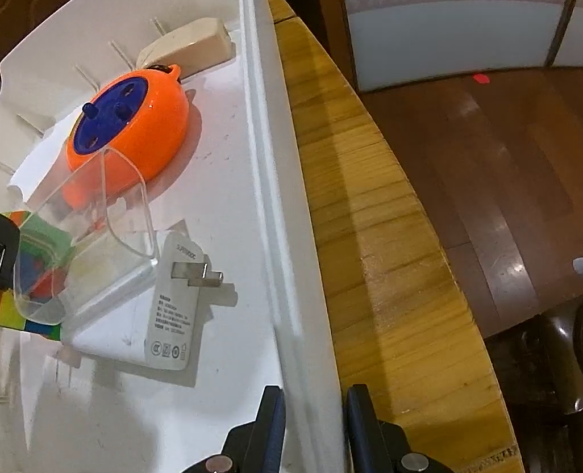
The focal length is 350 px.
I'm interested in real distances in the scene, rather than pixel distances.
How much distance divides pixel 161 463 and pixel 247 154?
5.90 inches

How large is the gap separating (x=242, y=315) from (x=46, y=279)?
0.086 metres

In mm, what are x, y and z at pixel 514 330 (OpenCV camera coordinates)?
(290, 111, 377)

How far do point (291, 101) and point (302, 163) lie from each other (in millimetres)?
44

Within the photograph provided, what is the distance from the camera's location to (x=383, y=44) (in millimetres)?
843

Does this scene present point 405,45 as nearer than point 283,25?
No

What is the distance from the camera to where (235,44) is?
0.213m

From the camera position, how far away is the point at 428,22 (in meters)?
0.780

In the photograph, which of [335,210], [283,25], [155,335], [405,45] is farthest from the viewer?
[405,45]

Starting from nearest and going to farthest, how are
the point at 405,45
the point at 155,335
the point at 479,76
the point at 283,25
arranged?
1. the point at 155,335
2. the point at 283,25
3. the point at 405,45
4. the point at 479,76

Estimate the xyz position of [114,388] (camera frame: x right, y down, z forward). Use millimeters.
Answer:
(-88, 69, 143)

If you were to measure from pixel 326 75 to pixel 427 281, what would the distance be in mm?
129

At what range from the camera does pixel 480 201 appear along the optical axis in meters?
0.798

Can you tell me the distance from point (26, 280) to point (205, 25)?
0.181 m

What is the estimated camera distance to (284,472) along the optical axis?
110mm

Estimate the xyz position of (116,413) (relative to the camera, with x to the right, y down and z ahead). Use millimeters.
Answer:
(-86, 80, 138)

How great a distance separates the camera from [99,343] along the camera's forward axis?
11.9cm

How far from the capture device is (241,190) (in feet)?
0.533

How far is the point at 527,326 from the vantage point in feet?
1.104

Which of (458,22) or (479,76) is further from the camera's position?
(479,76)

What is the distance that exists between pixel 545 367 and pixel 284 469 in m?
0.327

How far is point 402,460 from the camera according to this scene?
0.224 feet

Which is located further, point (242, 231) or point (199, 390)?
point (242, 231)
